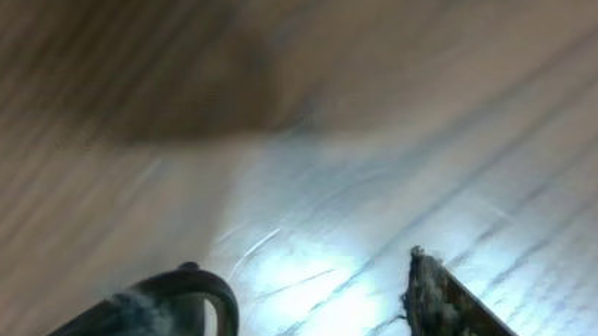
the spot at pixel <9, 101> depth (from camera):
14.3 cm
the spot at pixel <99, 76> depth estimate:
14.2 cm
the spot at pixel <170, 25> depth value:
13.9 cm
